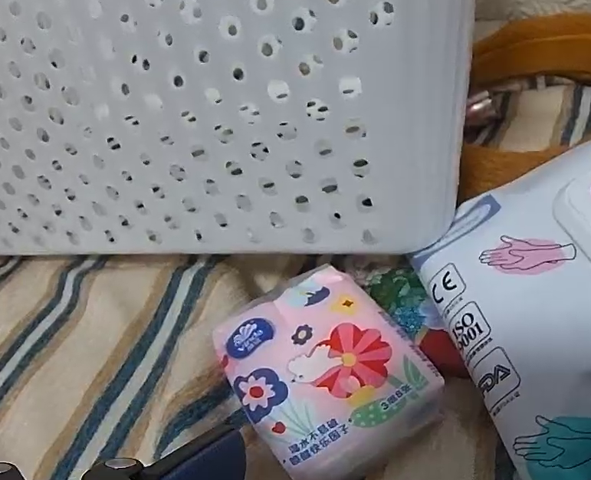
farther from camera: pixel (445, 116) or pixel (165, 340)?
Pixel (165, 340).
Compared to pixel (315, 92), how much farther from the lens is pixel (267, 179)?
3.0 cm.
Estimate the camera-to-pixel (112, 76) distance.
17.9 cm.
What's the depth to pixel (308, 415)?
16.8 cm.
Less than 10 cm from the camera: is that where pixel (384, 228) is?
Nope.
